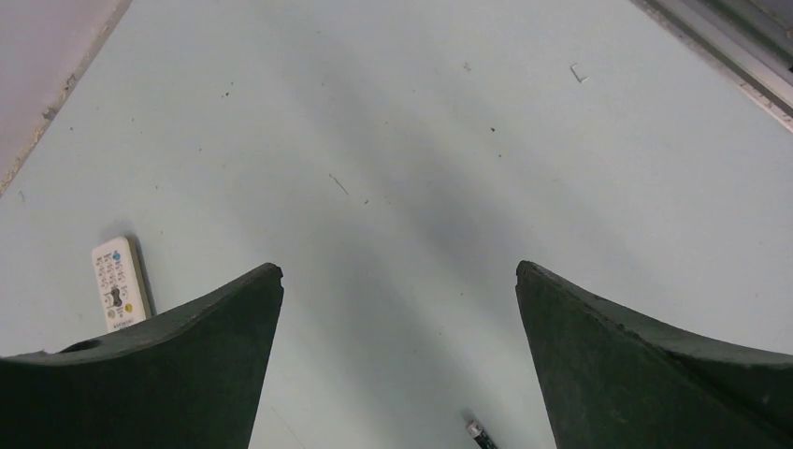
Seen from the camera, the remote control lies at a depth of 15.8 inches.
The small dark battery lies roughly 8.4 inches from the fingertips.
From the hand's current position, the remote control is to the left.
